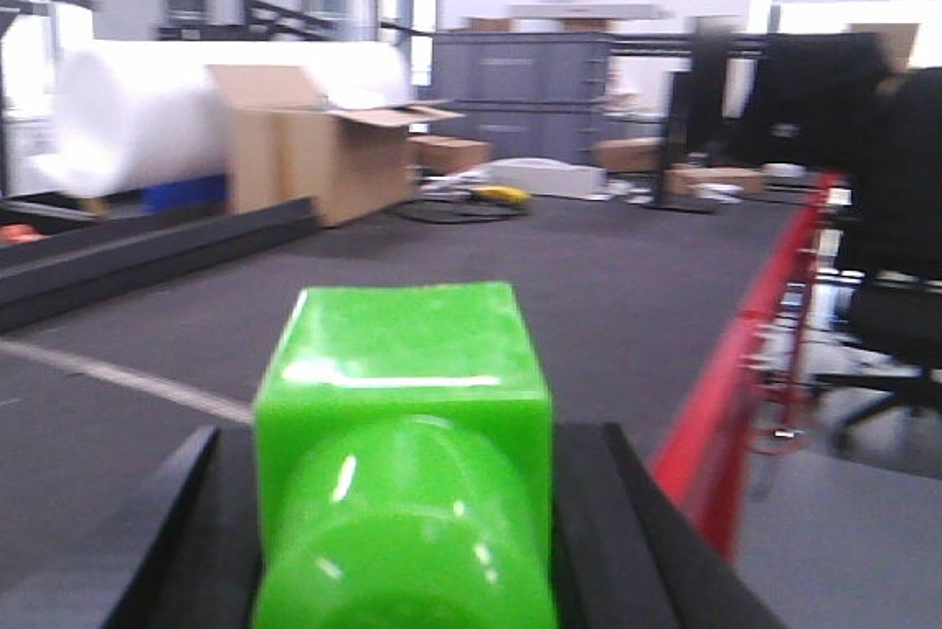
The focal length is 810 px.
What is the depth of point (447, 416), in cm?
9.8
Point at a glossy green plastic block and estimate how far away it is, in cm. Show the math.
Location: (405, 415)
Opposite edges: (259, 480), (550, 480)
Size in the image = 550 − 259 = 291 px
True size ≈ 3.5 cm
Depth = focal length × true size ÷ size in the image = 810 × 3.5 ÷ 291 = 9.7 cm
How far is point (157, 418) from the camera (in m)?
0.866
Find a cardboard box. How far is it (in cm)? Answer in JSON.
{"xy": [342, 179], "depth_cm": 184.4}
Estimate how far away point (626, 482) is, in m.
0.110
